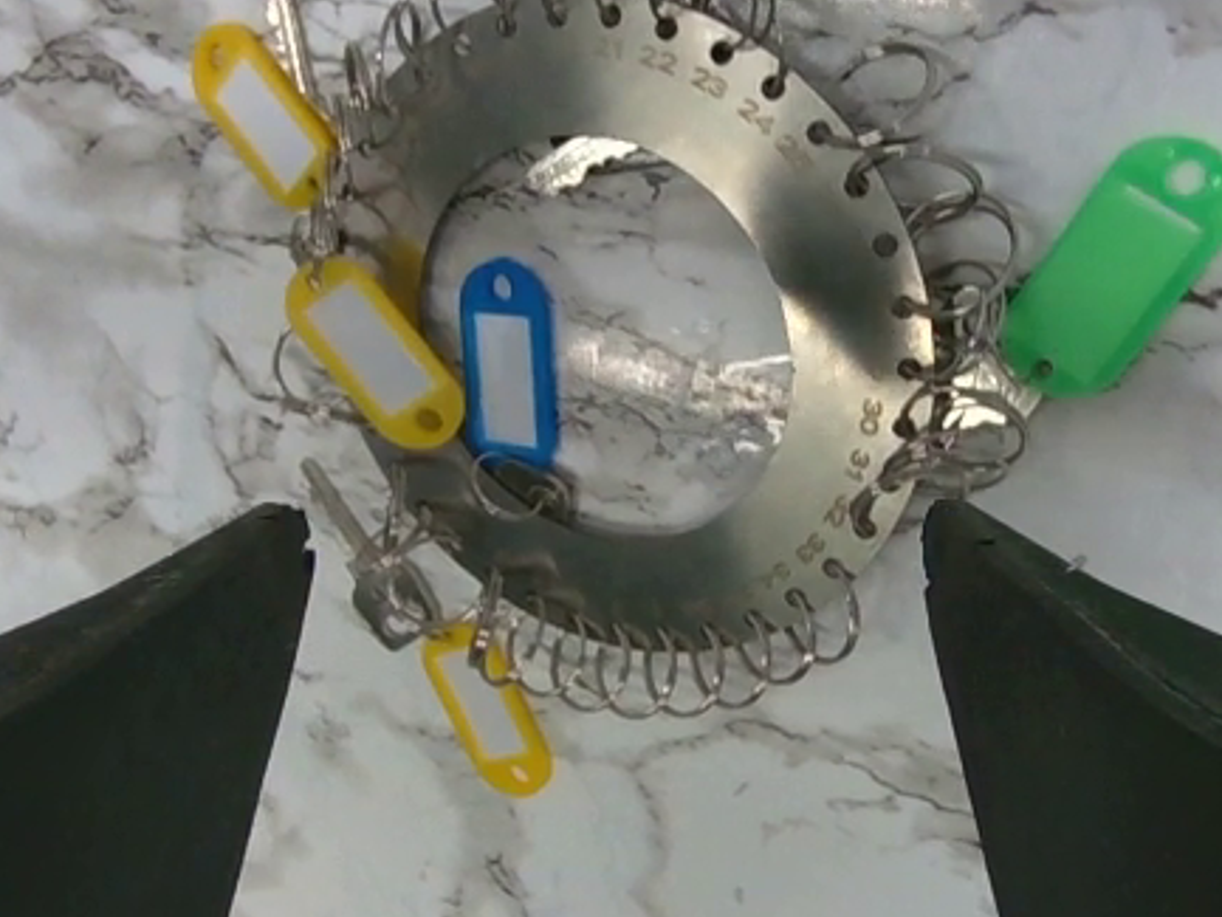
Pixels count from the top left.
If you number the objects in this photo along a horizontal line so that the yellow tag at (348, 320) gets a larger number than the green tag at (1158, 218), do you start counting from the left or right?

right

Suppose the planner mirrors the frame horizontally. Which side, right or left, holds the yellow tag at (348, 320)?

right

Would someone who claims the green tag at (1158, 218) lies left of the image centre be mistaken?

yes

